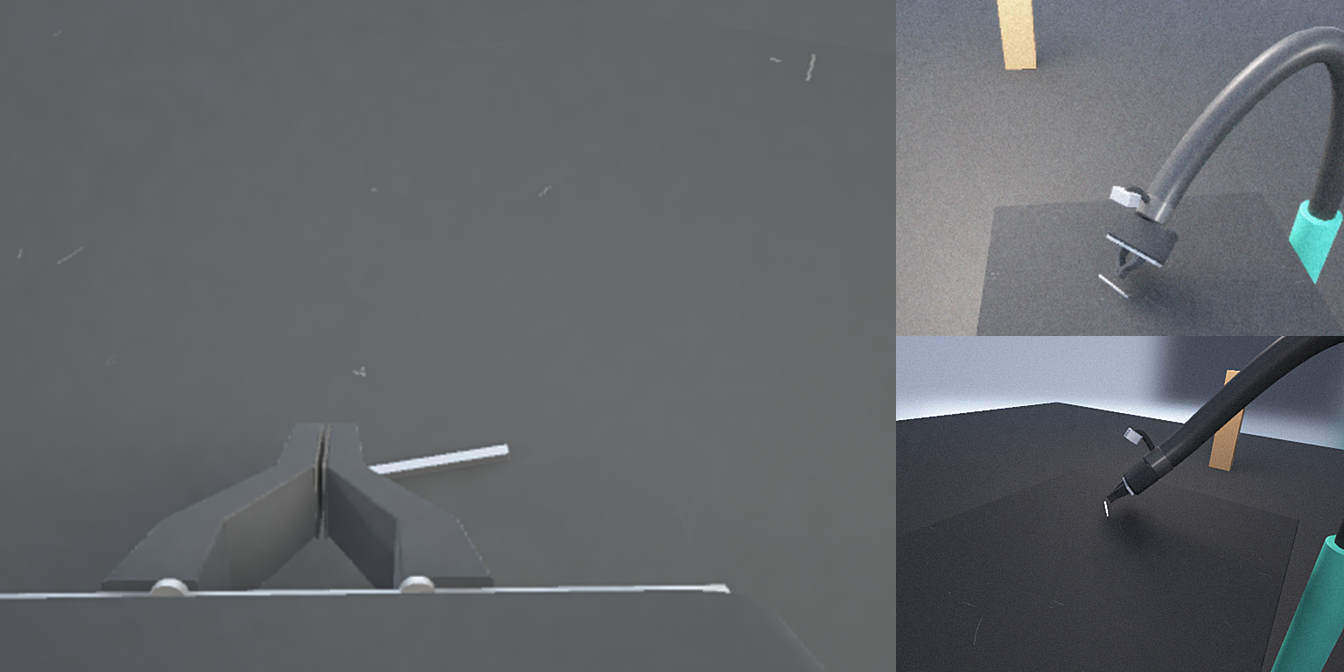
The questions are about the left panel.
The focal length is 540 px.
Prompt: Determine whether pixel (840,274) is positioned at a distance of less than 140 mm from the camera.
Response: no

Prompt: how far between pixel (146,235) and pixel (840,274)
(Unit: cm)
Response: 25.6 cm

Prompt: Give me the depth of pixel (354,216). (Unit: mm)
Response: 213 mm

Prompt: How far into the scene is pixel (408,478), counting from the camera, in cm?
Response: 15.9 cm

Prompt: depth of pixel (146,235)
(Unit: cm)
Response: 22.0 cm

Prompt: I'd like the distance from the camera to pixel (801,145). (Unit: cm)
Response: 20.9 cm

